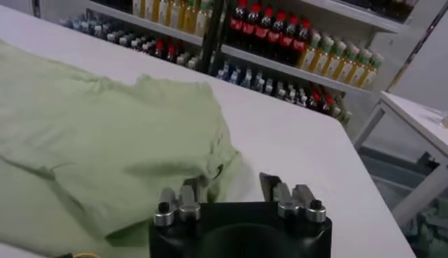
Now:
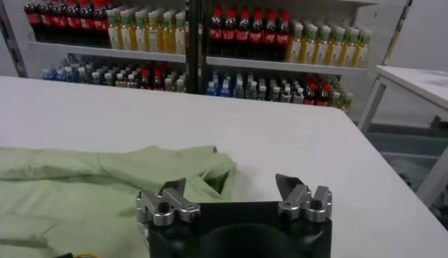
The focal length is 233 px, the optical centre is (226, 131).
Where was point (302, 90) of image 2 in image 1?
[305, 98]
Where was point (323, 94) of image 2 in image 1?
[325, 107]
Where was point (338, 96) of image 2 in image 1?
[338, 112]
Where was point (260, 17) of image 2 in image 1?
[282, 19]
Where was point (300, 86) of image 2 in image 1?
[305, 94]
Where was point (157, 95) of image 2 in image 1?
[168, 67]
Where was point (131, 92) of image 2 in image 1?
[148, 59]
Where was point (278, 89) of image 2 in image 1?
[284, 92]
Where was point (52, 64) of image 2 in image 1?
[70, 16]
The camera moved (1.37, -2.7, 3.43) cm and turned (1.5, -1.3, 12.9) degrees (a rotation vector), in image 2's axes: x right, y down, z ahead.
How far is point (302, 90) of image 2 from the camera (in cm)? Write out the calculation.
Same point in image 1: (305, 98)
Lens distortion: small
With the camera's turn undone = (305, 98) rotated by (-1.5, 1.3, -12.9) degrees = (302, 87)
Shift in y = 87 − 90 = -3 px, too small to triangulate
Depth ≈ 133.1 cm
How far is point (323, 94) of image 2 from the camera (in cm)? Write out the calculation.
Same point in image 1: (325, 107)
Lens distortion: small
With the camera's turn undone = (325, 107) rotated by (-1.5, 1.3, -12.9) degrees = (324, 91)
Shift in y = 91 − 94 = -3 px, too small to triangulate
Depth ≈ 132.5 cm
